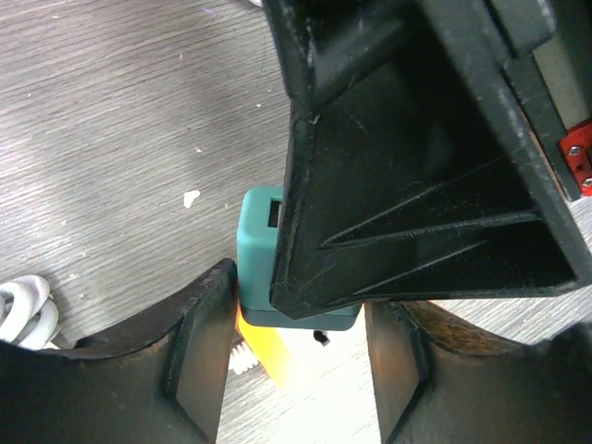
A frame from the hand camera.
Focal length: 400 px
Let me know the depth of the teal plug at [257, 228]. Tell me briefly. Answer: Close to 0.113 metres.
